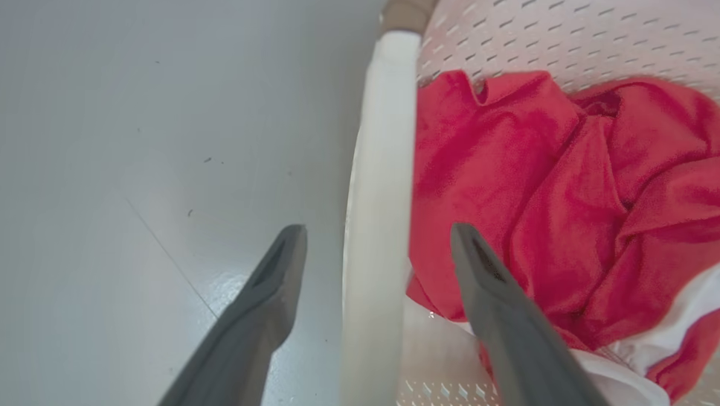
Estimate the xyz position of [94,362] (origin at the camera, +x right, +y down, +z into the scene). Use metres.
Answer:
(-0.163, 0.098, 0.233)

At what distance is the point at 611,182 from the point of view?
17.5 centimetres

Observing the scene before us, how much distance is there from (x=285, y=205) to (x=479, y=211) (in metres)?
0.12

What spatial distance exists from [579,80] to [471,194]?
9.1 cm

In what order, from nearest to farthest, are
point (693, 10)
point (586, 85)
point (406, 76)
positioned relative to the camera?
point (406, 76)
point (693, 10)
point (586, 85)

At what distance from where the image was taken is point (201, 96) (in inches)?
8.91

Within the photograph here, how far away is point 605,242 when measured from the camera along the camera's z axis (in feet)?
0.59

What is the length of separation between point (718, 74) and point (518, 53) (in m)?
0.10

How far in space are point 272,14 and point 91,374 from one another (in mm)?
250

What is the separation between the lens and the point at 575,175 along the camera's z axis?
7.29 inches

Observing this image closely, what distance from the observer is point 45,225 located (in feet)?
0.73

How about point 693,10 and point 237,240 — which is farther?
point 237,240

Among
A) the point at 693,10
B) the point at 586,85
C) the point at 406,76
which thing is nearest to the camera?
the point at 406,76

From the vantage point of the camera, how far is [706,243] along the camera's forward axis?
155 mm

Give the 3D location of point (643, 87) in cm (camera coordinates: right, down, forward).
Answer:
(15.0, -6.1, 17.7)

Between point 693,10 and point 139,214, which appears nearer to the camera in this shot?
point 693,10

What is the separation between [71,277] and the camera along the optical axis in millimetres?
227

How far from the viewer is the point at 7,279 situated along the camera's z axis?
223mm

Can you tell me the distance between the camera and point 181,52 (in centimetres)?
22.3

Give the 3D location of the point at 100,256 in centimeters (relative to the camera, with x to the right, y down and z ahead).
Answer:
(-15.7, 3.2, 22.8)

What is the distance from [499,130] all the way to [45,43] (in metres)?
0.27

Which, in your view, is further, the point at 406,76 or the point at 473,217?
the point at 473,217

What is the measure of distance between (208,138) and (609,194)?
0.23 meters
